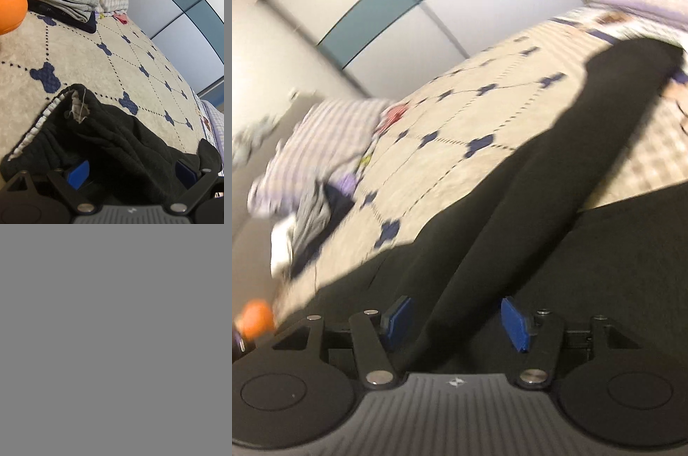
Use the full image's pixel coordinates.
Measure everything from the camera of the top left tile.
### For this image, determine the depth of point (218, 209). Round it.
I'd estimate 5 cm.

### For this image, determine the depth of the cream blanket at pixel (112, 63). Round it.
I'd estimate 45 cm.

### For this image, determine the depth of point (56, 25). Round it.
I'd estimate 36 cm.

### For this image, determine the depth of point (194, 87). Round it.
I'd estimate 172 cm.

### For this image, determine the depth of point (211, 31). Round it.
I'd estimate 131 cm.

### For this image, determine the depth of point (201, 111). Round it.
I'd estimate 102 cm.

